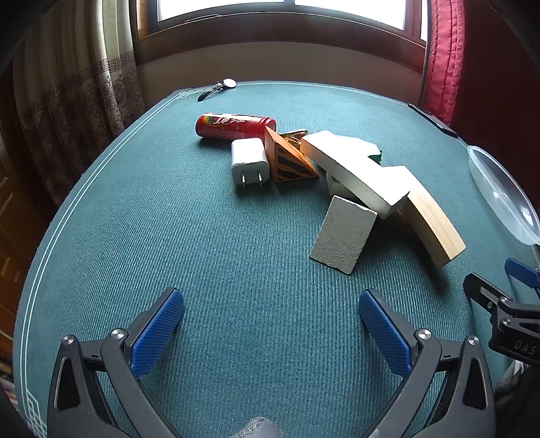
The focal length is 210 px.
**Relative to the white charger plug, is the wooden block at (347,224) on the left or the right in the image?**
right

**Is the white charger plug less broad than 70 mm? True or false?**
True

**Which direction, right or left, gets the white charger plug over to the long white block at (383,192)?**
right

